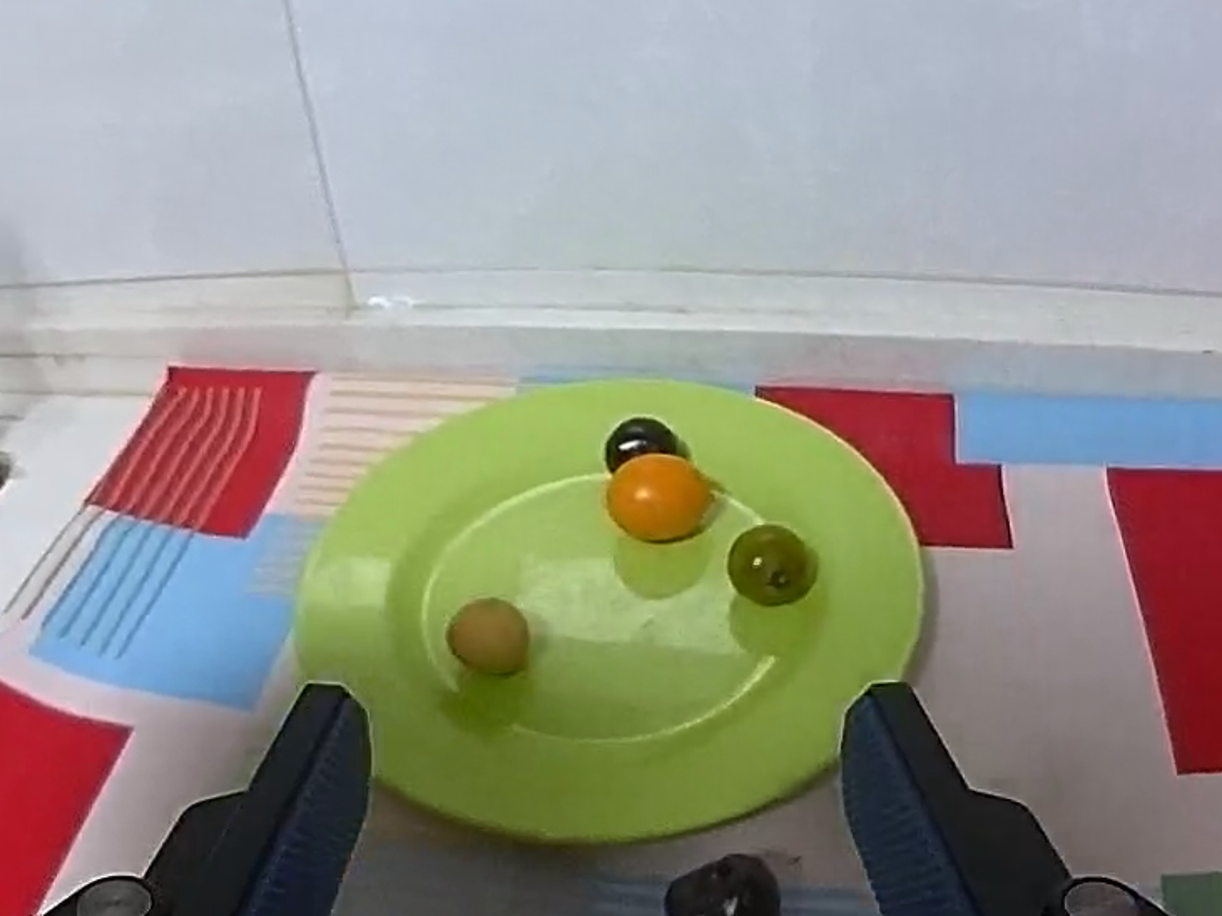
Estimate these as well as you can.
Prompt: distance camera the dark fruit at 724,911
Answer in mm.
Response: 243 mm from the camera.

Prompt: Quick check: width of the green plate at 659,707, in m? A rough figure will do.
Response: Roughly 0.22 m.

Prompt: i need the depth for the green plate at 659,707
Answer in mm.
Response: Maybe 323 mm.

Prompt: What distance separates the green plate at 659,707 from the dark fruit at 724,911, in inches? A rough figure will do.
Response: They're about 3 in apart.

